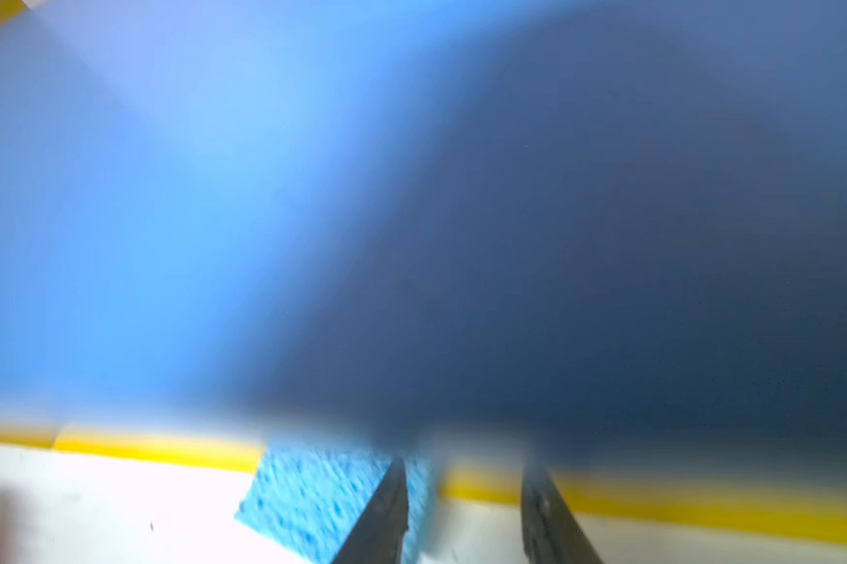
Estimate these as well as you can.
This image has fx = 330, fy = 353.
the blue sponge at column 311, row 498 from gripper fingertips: 2.8 inches
